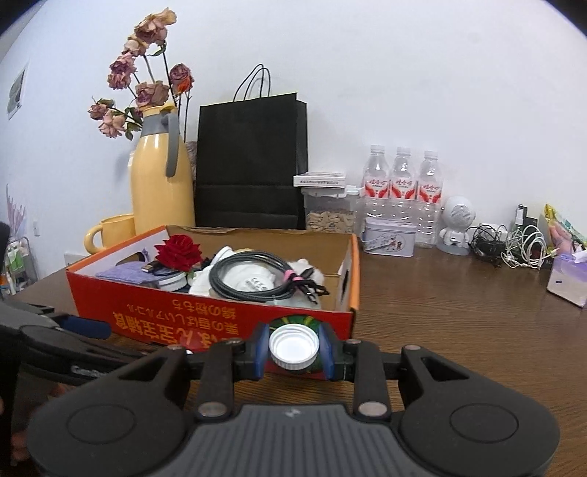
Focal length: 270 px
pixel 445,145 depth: 21.4 in
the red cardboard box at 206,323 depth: 8.5 in
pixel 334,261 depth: 16.3 in
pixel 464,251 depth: 22.1 in
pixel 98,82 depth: 27.1 in
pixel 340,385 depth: 8.3 in
